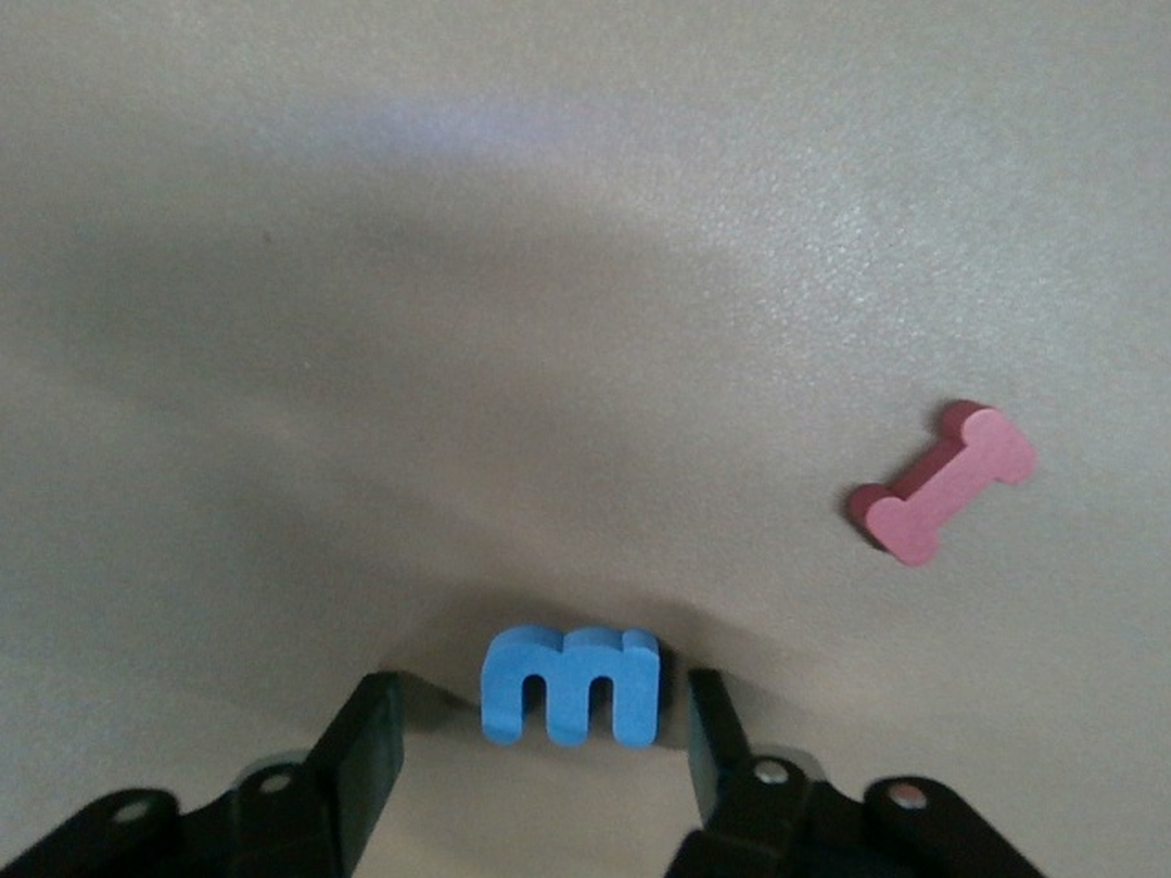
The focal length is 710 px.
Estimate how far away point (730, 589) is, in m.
0.145
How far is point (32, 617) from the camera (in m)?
0.148
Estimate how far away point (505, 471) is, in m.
0.139
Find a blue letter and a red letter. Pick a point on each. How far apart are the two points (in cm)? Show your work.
Blue letter: pixel (569, 685), depth ≈ 14.2 cm
Red letter: pixel (939, 483), depth ≈ 13.1 cm
Difference in the image plane ≈ 8.0 cm
Depth difference = 14.2 − 13.1 = 1.1 cm
Distance = √(difference in the image plane² + depth difference²) = √(8.0² + 1.1²) = 8.1 cm
